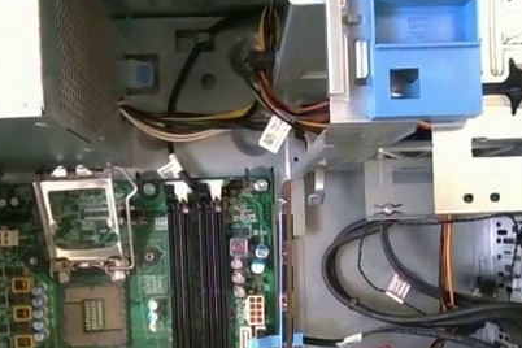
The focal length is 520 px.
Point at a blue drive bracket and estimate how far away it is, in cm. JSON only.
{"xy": [413, 25], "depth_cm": 18.3}
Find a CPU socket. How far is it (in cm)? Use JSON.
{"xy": [88, 239], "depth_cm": 33.0}
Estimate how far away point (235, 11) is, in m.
0.328
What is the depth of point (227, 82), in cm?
33.9
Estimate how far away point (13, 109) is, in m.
0.187
